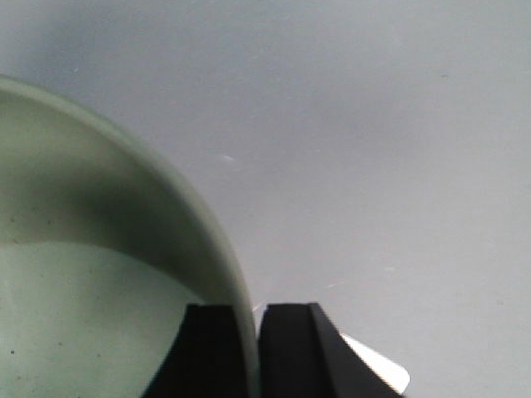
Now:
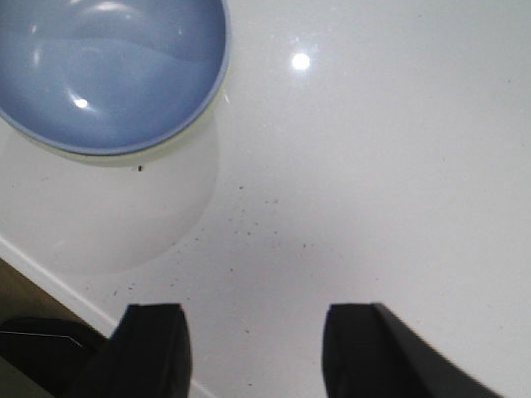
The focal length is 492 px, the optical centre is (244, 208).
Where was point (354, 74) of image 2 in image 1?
[350, 194]
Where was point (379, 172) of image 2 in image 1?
[400, 337]
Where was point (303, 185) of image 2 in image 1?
hidden
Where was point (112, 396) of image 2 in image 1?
on the gripper
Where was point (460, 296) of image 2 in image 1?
out of view
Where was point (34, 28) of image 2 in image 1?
out of view
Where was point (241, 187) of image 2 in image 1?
hidden
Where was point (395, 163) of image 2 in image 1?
[421, 321]
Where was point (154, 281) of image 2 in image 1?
out of view
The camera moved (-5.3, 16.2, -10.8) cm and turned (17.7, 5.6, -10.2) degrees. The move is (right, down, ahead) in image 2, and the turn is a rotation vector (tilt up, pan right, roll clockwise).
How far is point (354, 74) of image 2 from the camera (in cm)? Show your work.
In image 1: (350, 194)
Lens distortion: small
Corrected for the turn = (350, 194) rotated by (-17.7, -5.6, 10.2) degrees = (291, 364)
Shift in y = 364 - 74 = 290 px
Pixels from centre = 364 - 208 = 156 px
Depth = (focal length * move down - pixels from centre * move ahead) / shift = (492 * 16.2 - 156 * (-10.8)) / 290 = (7970.4 - (-1684.8)) / 290 = 9655.2 / 290 = 33.3 cm
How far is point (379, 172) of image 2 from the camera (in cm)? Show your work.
In image 1: (400, 337)
Lens distortion: small
Corrected for the turn = (400, 337) rotated by (-17.7, -5.6, 10.2) degrees = (325, 540)
Shift in y = 540 - 172 = 368 px
Pixels from centre = 540 - 208 = 332 px
Depth = (focal length * move down - pixels from centre * move ahead) / shift = (492 * 16.2 - 332 * (-10.8)) / 368 = (7970.4 - (-3585.6)) / 368 = 11556 / 368 = 31.4 cm
